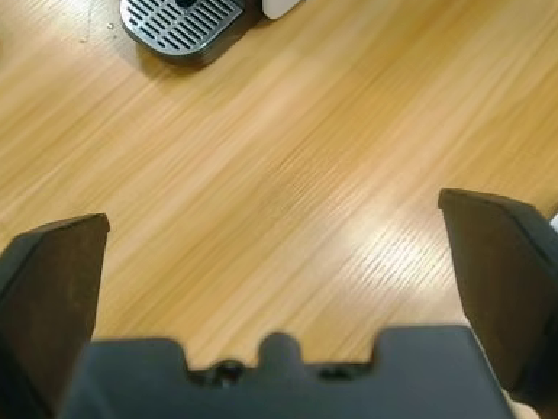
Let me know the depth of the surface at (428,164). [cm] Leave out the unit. 34.9
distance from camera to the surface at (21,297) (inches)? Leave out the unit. 3.1
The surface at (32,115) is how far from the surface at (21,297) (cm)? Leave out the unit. 31.7
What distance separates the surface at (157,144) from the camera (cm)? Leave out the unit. 34.3
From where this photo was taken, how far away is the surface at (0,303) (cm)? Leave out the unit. 7.4
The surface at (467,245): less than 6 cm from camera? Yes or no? no
